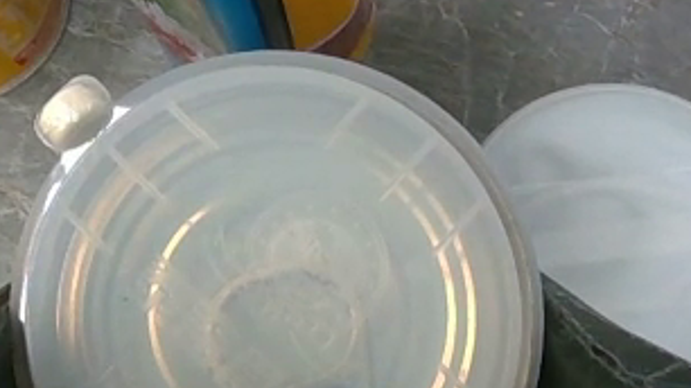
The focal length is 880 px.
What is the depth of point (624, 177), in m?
0.179
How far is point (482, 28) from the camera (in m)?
0.259
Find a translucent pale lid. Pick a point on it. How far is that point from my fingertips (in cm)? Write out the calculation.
Where the fingertips would meet: pixel (284, 285), depth ≈ 14.9 cm
Translucent pale lid: pixel (278, 316), depth ≈ 10.8 cm
Forward = object depth − fingertip depth = 10.8 − 14.9 = -4.1 cm
Right of the fingertips ≈ 0.0 cm
Down from the fingertips ≈ -0.1 cm
Distance = √(forward² + right² + down²) = √((-4.1)² + 0.0² + (-0.1)²) = 4.1 cm
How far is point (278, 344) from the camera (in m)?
0.108
